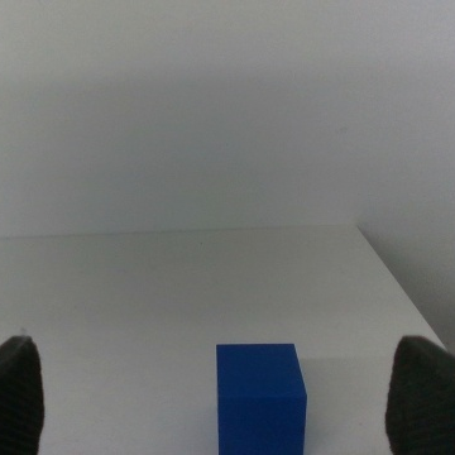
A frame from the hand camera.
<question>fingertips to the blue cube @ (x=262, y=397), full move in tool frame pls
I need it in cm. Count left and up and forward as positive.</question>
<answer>-3.7, -12.4, 16.5</answer>
